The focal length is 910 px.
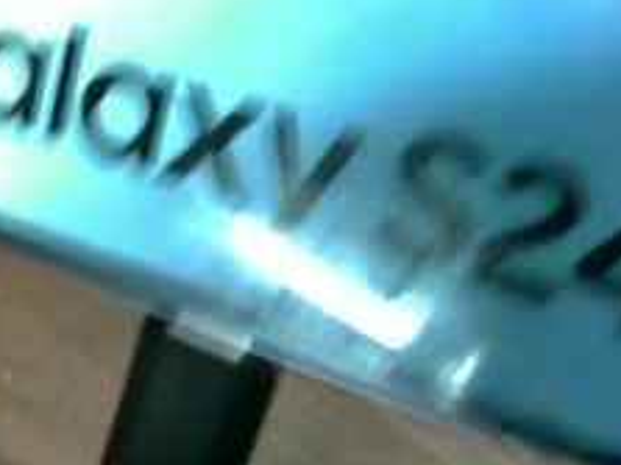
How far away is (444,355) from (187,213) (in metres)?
0.02

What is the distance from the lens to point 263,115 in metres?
0.06

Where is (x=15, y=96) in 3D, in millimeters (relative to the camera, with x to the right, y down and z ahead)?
(-23, -11, 68)

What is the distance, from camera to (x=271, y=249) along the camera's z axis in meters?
0.06

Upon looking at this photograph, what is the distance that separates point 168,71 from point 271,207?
1.2 cm

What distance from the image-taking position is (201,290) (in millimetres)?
65

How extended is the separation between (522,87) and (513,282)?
0.039ft

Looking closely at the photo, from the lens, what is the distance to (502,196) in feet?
0.19

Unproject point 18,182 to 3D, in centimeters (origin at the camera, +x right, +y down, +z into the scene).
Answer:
(-2.3, -0.4, 6.9)

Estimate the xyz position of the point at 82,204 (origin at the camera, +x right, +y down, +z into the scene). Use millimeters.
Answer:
(-17, -2, 67)

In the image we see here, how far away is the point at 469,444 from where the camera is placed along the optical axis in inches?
9.26

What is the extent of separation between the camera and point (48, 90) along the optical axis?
6.7 centimetres

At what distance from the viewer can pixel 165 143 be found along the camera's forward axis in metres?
0.06

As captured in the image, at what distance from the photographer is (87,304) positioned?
246mm

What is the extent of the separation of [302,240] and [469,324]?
1.2cm

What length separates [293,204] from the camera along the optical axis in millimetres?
62
